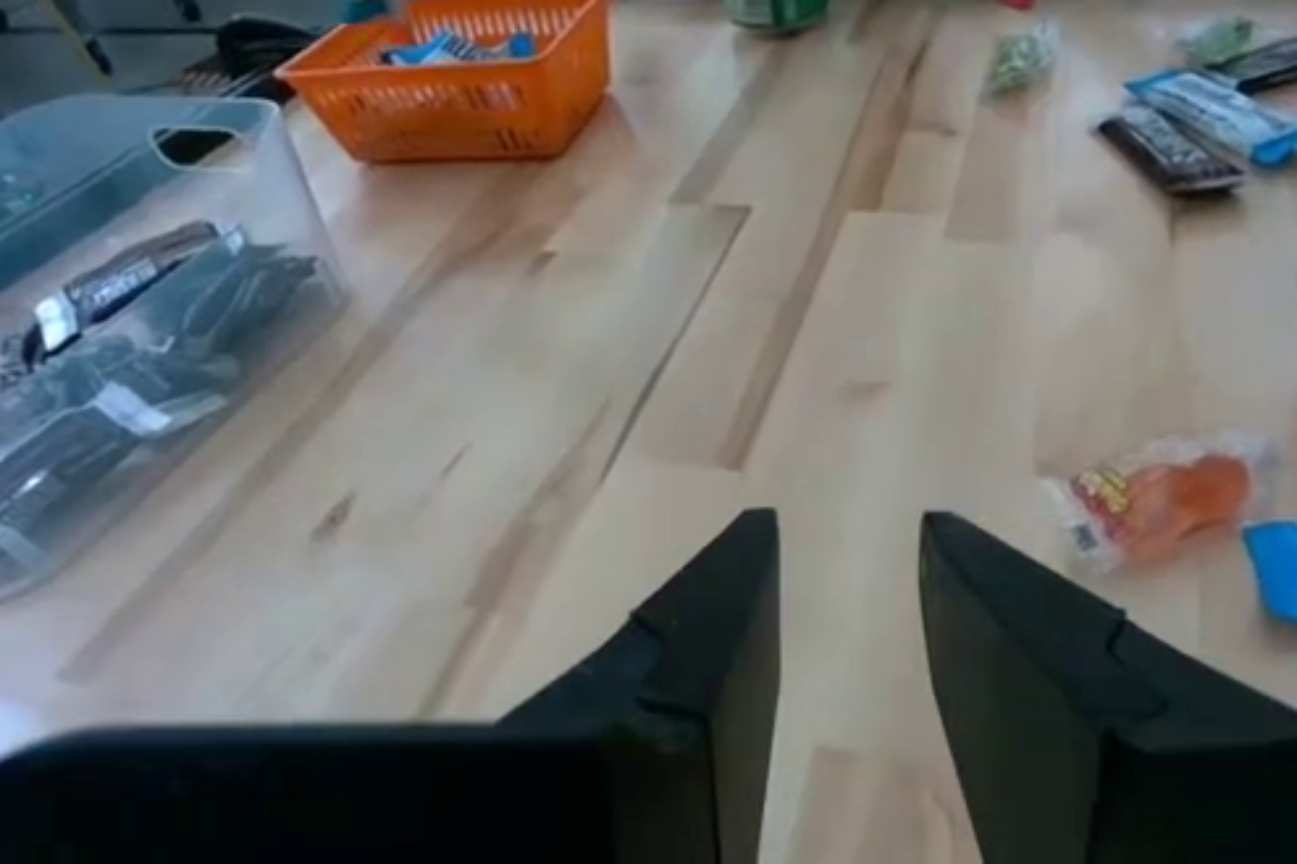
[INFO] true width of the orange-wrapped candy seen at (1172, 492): 29 millimeters
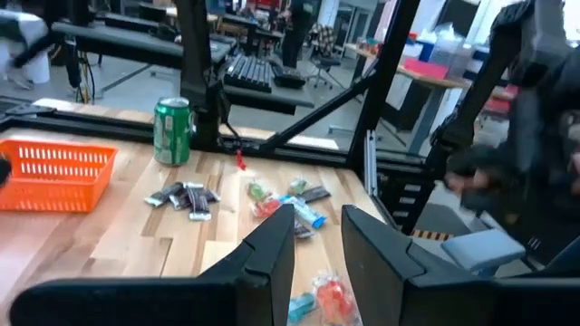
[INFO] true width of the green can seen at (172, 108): 60 millimeters
